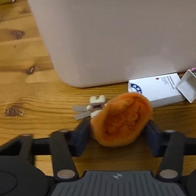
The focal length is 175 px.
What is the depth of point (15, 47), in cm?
24.4
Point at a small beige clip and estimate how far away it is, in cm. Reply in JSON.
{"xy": [94, 106], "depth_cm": 16.6}
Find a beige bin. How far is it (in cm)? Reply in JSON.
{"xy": [141, 27], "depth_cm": 13.1}
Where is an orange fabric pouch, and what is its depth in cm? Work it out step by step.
Position in the image: (121, 120)
Endpoints: (99, 143), (144, 96)
Size in the image = √((144 − 99)² + (143 − 96)²) = 65 px
Actual size ≈ 5.2 cm
Depth = focal length × actual size ÷ size in the image = 175 × 5.2 ÷ 65 = 14.0 cm
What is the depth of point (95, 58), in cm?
15.3
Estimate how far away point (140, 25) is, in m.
0.13
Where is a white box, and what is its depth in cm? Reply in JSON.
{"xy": [154, 87], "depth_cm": 18.2}
